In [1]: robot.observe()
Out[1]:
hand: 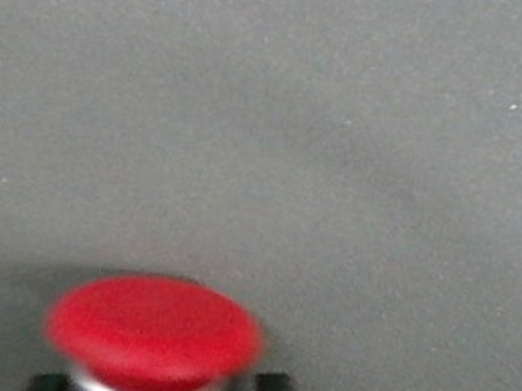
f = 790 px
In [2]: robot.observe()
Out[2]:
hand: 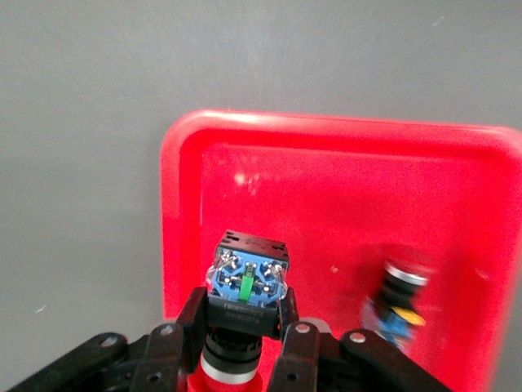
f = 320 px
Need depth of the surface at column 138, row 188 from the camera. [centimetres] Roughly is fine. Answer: 26
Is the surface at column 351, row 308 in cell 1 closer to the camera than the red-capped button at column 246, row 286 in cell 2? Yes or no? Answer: no
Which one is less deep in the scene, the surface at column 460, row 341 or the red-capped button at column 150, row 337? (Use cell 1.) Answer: red-capped button at column 150, row 337
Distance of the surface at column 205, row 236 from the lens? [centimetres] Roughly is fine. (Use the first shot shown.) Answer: 16
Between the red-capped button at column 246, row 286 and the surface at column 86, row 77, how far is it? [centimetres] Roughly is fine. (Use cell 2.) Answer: 22
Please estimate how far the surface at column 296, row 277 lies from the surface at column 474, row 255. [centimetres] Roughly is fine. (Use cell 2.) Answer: 14
